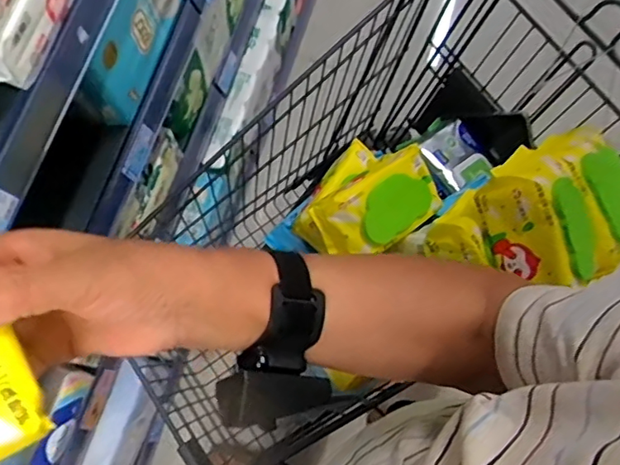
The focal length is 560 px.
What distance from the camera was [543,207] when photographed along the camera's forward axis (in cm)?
57.1

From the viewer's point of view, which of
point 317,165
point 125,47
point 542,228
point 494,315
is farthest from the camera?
point 317,165

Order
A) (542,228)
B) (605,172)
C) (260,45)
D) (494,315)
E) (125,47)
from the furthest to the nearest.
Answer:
(260,45) → (125,47) → (605,172) → (542,228) → (494,315)

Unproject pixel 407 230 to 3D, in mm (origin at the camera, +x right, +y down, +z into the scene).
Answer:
(121, -3, 699)

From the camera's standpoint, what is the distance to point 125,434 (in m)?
1.054

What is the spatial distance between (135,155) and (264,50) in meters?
0.574

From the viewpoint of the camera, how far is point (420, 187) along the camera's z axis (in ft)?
2.322

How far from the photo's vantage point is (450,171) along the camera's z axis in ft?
2.791

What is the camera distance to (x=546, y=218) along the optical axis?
1.882 ft

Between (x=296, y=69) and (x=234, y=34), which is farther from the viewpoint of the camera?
(x=296, y=69)

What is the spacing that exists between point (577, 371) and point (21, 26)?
0.530 meters

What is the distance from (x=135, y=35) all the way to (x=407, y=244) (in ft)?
1.513

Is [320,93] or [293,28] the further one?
[293,28]

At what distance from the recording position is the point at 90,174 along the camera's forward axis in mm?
787

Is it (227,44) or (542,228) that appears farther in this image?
(227,44)

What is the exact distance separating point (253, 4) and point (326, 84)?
490 millimetres

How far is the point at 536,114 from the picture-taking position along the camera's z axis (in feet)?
2.580

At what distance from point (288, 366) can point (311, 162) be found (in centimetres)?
73.4

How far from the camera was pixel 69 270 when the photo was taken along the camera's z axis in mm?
271

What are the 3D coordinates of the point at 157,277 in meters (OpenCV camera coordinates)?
(-0.081, 0.024, 0.300)

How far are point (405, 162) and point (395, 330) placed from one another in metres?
0.376

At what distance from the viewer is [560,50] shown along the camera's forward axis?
2.426 ft

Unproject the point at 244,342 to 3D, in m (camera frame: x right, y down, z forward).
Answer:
(-0.040, 0.067, 0.345)
